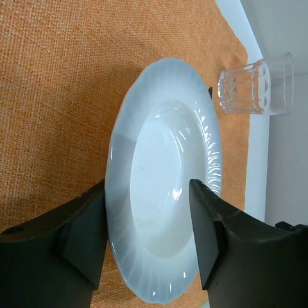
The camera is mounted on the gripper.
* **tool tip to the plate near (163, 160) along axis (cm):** 6
